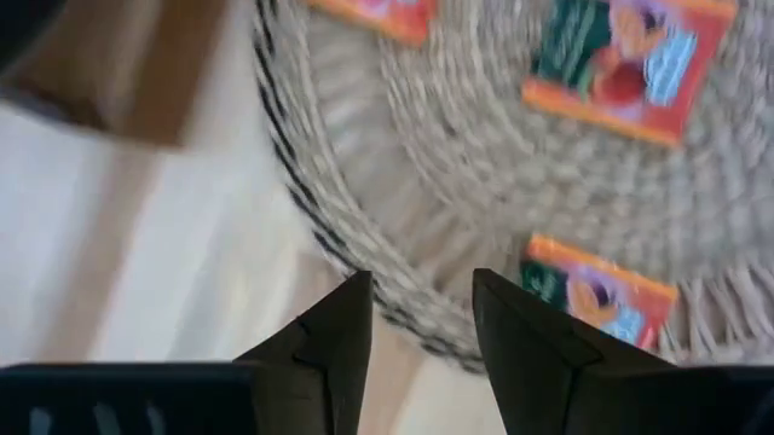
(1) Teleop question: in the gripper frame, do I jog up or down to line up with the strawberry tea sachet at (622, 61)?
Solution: Up.
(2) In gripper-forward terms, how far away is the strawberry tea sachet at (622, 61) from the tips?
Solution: 96 millimetres.
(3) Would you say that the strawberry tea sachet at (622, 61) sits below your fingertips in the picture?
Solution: No.
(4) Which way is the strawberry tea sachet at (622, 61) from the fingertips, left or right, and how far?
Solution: Right by 96 millimetres.
